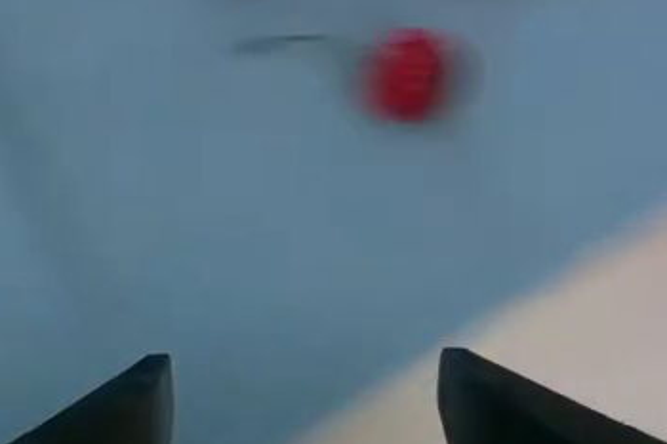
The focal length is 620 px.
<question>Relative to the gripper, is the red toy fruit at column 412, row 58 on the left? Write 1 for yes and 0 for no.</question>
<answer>0</answer>
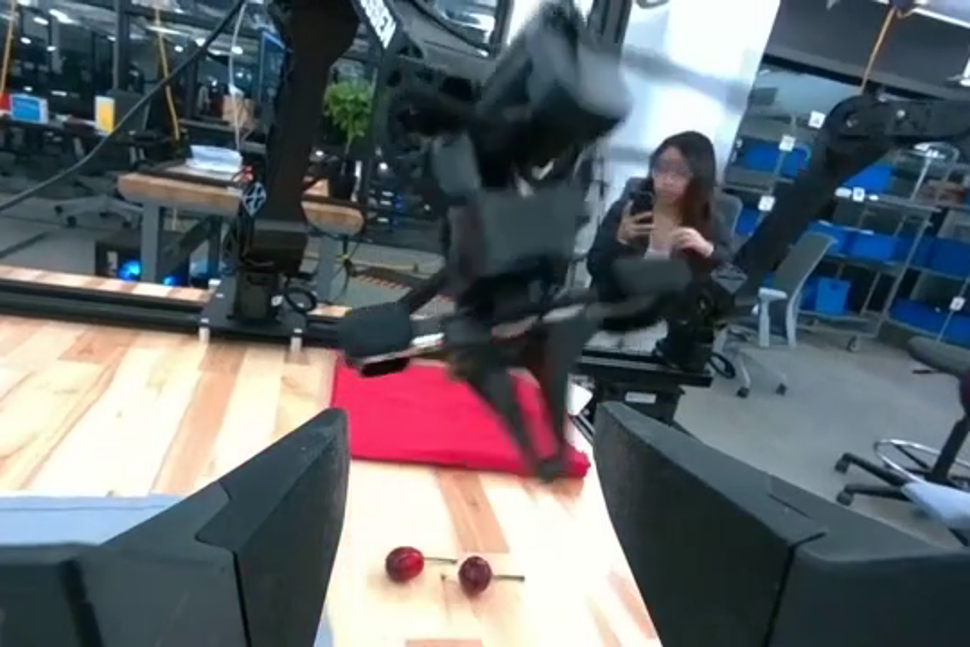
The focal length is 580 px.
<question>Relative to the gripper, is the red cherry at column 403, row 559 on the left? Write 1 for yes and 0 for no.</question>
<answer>1</answer>
